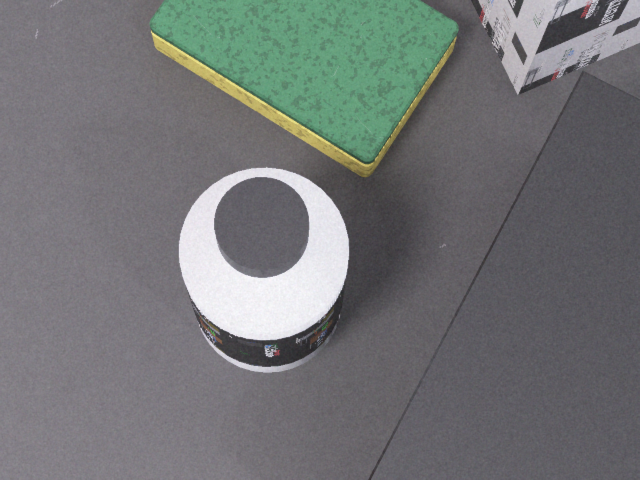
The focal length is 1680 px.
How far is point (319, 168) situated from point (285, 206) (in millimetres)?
137

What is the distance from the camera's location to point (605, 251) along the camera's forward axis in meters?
0.557

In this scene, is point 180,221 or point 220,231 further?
point 180,221

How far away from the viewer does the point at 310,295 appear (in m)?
0.553

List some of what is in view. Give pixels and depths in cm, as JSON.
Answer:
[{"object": "bottle", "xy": [265, 268], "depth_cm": 52.3}]

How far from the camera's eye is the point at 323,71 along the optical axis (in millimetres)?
645

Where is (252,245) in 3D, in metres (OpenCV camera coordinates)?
(-0.021, 0.002, 0.525)

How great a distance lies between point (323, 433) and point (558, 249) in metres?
0.134

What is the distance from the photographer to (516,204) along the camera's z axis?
0.560 metres

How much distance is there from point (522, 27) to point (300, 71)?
8.7 cm

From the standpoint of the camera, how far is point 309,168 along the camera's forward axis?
26.11 inches

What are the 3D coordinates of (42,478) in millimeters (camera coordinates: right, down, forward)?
(-105, 90, 635)

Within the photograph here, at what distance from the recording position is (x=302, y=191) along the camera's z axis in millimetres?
558

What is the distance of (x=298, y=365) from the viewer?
0.645 meters

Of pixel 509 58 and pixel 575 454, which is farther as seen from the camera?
pixel 509 58

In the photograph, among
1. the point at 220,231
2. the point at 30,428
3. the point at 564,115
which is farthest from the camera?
the point at 30,428

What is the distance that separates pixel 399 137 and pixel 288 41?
0.196 ft

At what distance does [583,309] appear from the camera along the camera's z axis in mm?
553
